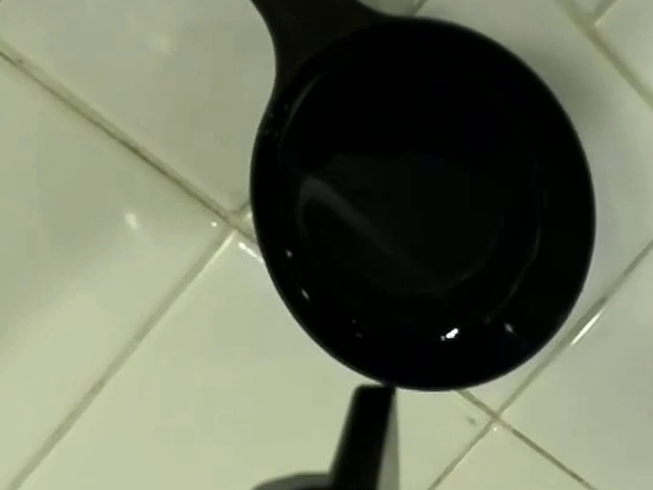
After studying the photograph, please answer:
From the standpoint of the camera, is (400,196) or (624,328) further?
(624,328)

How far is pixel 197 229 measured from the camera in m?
0.277

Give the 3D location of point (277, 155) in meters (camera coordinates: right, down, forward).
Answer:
(-0.012, -0.022, 0.232)

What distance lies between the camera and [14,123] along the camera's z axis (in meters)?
0.263

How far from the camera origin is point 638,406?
316 millimetres

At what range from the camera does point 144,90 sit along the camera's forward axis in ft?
0.865

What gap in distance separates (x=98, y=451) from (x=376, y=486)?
0.618 ft

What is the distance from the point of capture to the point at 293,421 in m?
0.300

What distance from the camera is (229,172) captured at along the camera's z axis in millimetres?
273

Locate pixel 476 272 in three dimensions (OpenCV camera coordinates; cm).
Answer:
(4.4, 0.8, 26.4)

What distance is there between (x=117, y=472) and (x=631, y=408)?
0.583 feet

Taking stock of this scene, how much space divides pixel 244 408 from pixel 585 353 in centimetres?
11.8

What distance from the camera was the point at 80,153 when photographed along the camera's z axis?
267 millimetres

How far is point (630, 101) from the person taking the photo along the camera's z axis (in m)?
0.279

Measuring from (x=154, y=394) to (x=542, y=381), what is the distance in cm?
12.9

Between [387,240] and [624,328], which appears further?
[624,328]

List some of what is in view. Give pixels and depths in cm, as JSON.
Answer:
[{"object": "pot", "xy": [421, 204], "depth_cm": 25.8}]

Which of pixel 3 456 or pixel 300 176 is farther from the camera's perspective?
pixel 3 456
